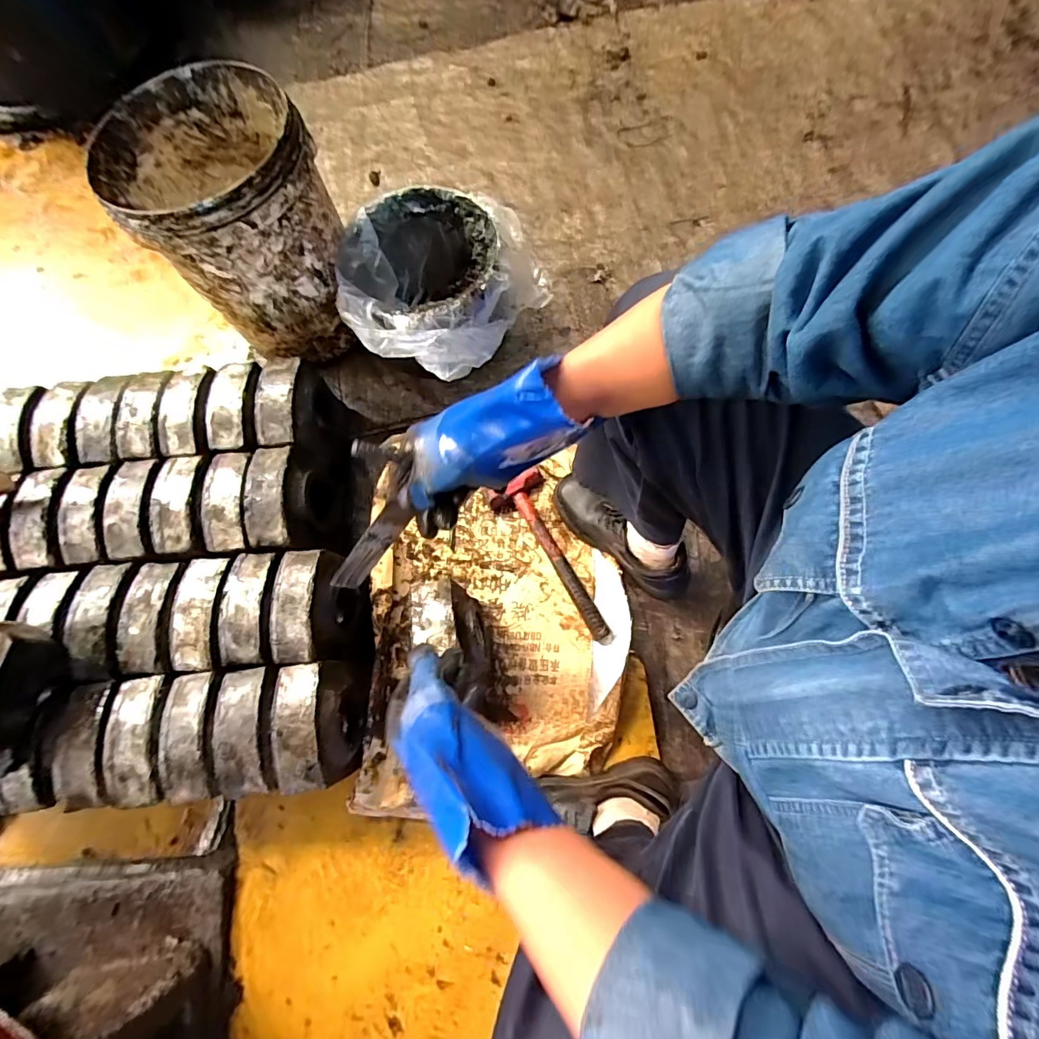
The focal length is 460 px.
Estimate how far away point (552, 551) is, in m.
0.777
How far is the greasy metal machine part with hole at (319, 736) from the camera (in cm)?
63.9
